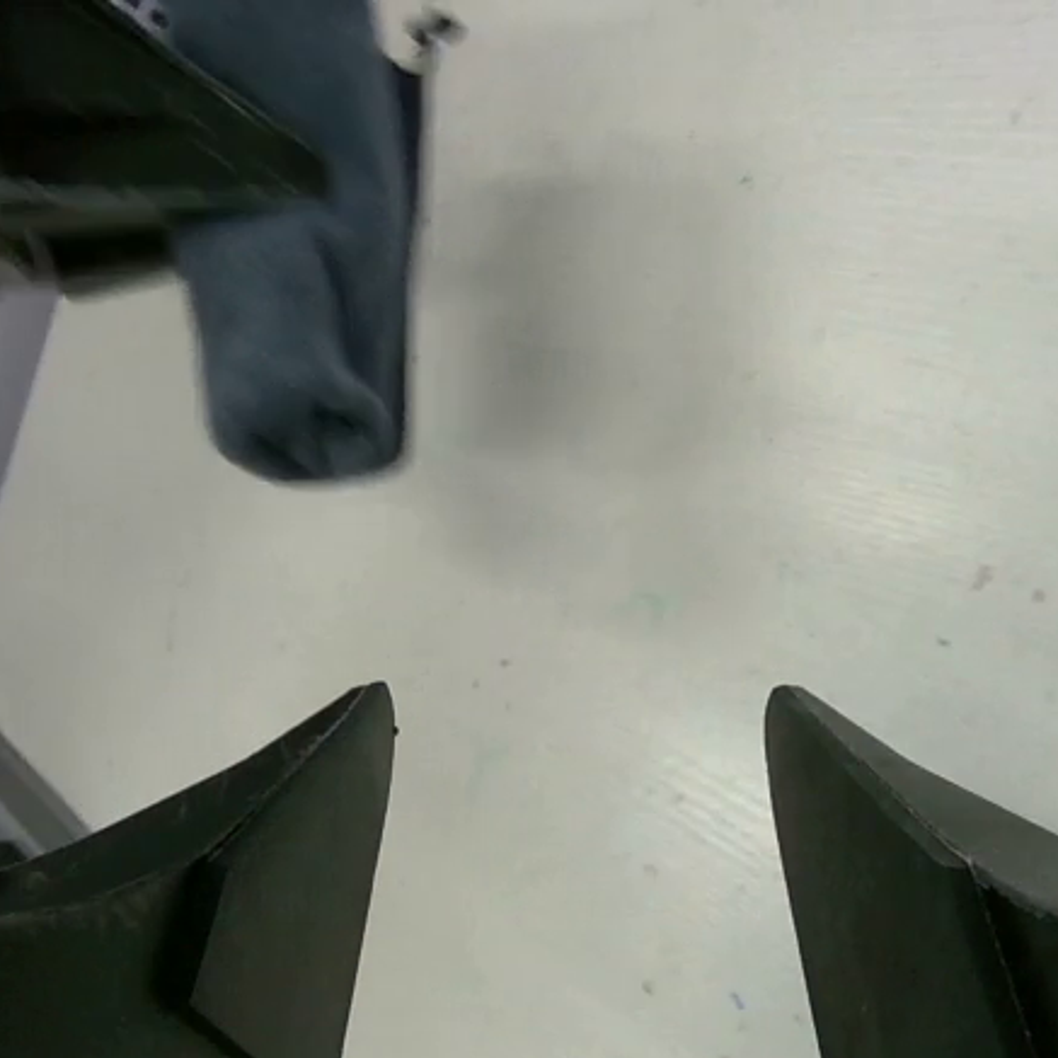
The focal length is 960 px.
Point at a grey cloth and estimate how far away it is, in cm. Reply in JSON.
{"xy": [294, 289], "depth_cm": 23.3}
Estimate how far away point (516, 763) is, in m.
0.345
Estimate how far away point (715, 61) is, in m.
0.338
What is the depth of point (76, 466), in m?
0.592
